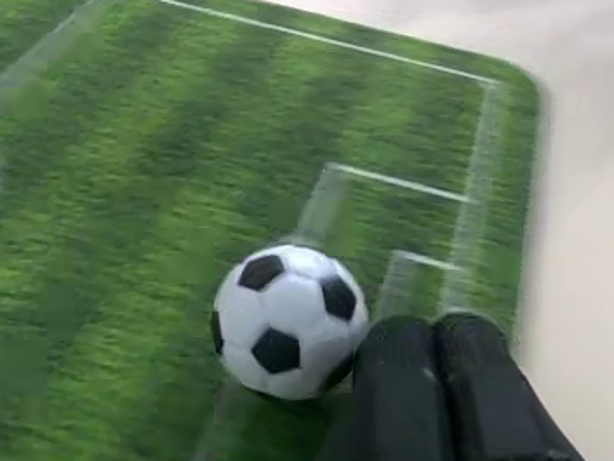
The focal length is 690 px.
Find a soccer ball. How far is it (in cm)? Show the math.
Location: (289, 319)
Edge pixels: (258, 390), (317, 252)
Apparent span = sqrt((317 - 258)^2 + (390 - 252)^2) = 150 px
Physical span: about 2.1 cm
Distance from the camera = focal length * physical span / apparent span = 690 * 2.1 / 150 = 9.7 cm
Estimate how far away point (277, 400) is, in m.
0.10
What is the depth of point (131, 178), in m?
0.14
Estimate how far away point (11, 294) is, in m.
0.11
